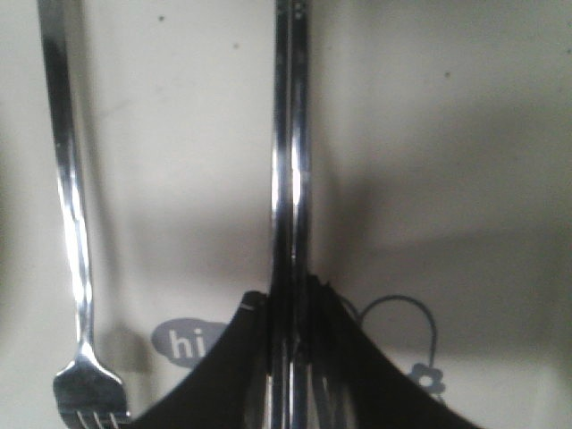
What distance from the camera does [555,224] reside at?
0.120 meters

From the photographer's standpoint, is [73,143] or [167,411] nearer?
[167,411]

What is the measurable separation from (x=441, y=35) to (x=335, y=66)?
2.7cm

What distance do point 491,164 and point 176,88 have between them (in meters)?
0.089

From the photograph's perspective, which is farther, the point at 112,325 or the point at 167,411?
the point at 112,325

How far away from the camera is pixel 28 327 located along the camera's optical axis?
15.0 cm

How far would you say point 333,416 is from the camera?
83 mm

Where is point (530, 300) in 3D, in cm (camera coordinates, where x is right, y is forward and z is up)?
(7.0, 12.6, -2.7)

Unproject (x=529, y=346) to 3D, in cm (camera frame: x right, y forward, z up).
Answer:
(7.1, 12.9, -4.1)

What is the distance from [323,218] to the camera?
0.128 m

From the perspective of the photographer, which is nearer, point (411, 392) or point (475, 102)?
point (411, 392)

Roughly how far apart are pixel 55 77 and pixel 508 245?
135 millimetres

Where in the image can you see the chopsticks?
[291,179]

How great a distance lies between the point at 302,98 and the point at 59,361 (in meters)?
0.121

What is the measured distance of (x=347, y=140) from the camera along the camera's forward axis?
0.400 feet

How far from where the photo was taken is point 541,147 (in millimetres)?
116

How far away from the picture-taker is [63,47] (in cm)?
12.3

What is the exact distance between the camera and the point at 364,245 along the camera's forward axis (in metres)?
0.128
